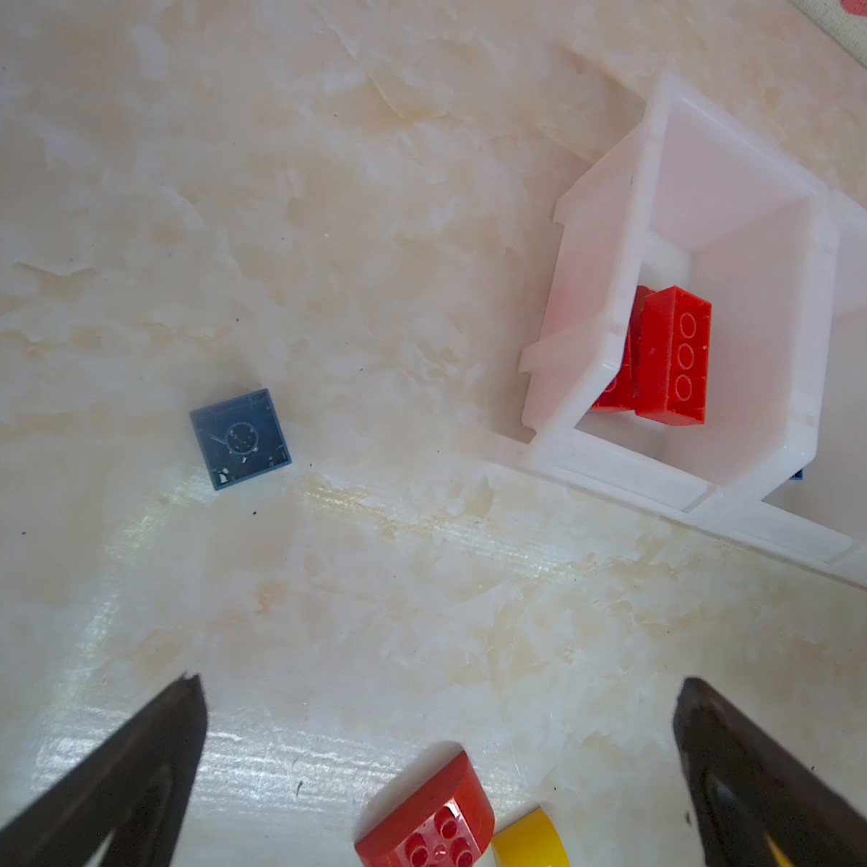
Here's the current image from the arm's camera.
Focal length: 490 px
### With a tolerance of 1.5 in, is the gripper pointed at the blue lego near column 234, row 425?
no

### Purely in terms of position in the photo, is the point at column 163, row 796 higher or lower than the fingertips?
lower

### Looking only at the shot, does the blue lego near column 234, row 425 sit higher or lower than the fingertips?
higher

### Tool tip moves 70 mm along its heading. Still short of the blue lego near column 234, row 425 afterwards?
yes

